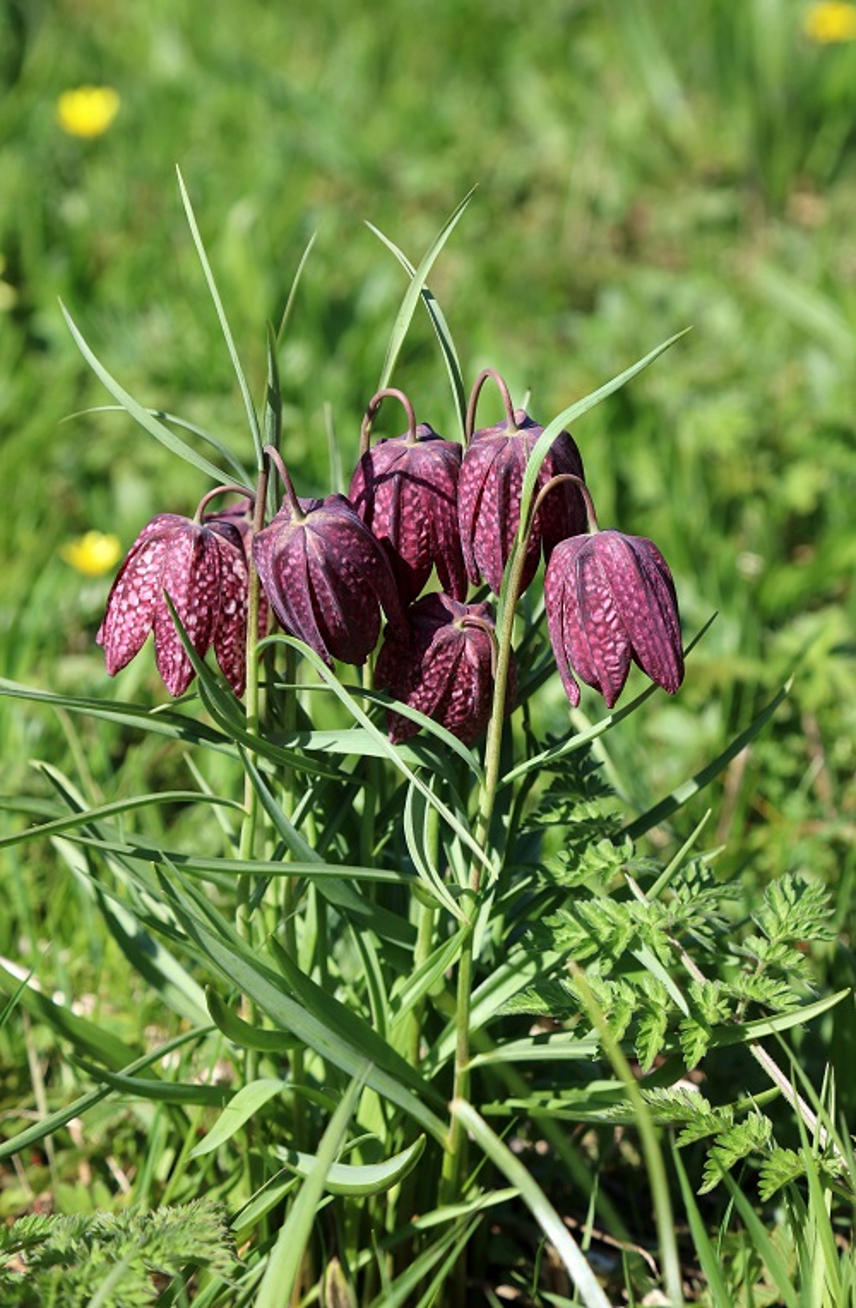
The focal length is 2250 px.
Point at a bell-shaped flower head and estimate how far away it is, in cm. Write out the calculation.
Pixel: (505, 488)
Opposite edges: (500, 377), (521, 593)
Size in pixels = √((521 - 500)² + (593 - 377)²) = 217 px
True size ≈ 5.0 cm
Distance from the camera = focal length · true size / size in pixels = 2250 · 5.0 / 217 = 51.8 cm
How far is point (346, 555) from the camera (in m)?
0.507
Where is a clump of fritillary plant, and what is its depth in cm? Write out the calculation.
Pixel: (396, 564)
Opposite edges: (113, 584), (668, 569)
Size in pixels = √((668 - 113)² + (584 - 569)²) = 555 px
True size ≈ 12.9 cm
Distance from the camera = focal length · true size / size in pixels = 2250 · 12.9 / 555 = 52.3 cm
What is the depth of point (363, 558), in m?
0.511
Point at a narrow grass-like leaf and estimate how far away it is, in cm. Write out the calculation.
Pixel: (223, 321)
Opposite edges: (175, 170), (261, 464)
Size in pixels = √((261 - 175)² + (464 - 170)²) = 306 px
True size ≈ 7.2 cm
Distance from the camera = focal length · true size / size in pixels = 2250 · 7.2 / 306 = 52.9 cm
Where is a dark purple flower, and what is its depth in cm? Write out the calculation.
Pixel: (190, 593)
Opposite edges: (166, 687), (199, 524)
Size in pixels = √((199 - 166)² + (687 - 524)²) = 166 px
True size ≈ 3.9 cm
Distance from the camera = focal length · true size / size in pixels = 2250 · 3.9 / 166 = 52.9 cm
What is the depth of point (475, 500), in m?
0.517
